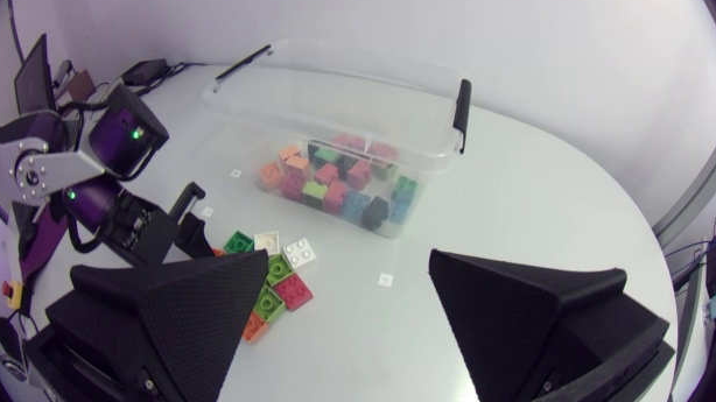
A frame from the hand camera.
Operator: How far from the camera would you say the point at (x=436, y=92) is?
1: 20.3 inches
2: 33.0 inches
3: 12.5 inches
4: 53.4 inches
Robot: 3
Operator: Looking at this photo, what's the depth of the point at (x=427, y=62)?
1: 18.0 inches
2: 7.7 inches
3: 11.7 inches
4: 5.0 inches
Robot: 3
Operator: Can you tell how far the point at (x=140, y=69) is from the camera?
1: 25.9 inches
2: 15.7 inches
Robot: 1
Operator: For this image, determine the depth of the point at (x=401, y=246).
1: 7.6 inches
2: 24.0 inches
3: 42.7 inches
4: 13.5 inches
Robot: 4
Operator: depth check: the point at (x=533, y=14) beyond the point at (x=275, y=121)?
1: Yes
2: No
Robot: 1
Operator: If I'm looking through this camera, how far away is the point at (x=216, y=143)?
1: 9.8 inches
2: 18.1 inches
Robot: 2
